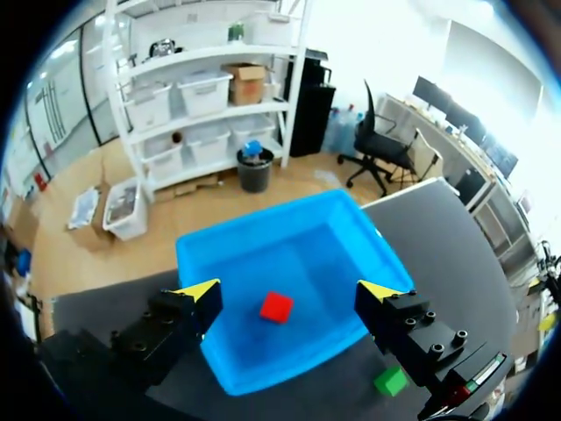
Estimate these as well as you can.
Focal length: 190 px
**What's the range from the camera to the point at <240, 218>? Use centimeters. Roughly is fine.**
20 centimeters

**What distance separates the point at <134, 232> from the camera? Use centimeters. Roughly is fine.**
94 centimeters

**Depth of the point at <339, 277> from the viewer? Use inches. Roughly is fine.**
10 inches

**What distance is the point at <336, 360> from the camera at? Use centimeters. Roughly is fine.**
17 centimeters

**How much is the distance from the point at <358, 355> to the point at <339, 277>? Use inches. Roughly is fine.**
5 inches

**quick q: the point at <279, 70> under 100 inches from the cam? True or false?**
True

